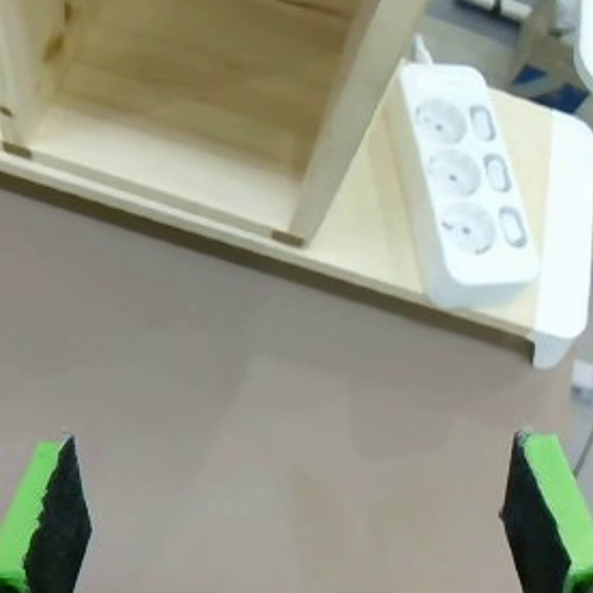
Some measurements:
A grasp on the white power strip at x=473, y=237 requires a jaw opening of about 0.079m.
